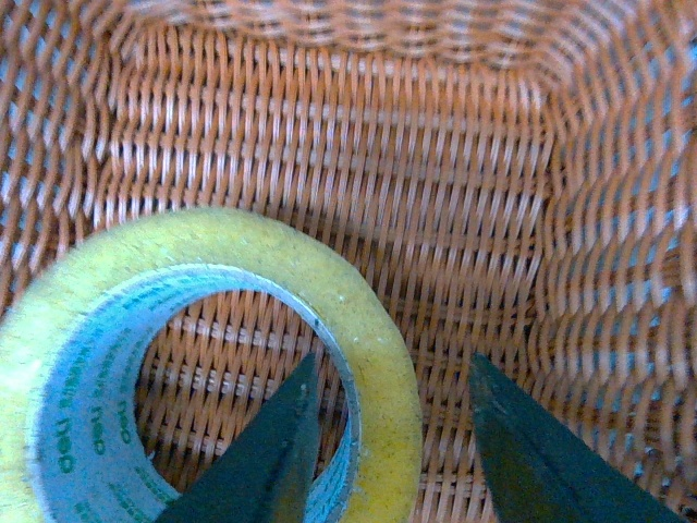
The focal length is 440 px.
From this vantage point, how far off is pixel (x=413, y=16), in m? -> 0.159 metres
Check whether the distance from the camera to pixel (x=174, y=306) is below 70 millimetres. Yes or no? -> no
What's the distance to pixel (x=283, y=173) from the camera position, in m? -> 0.164 metres
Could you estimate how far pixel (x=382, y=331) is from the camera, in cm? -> 10.3 centimetres
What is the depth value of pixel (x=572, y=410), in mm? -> 135 millimetres
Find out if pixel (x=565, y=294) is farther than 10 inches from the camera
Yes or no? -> no
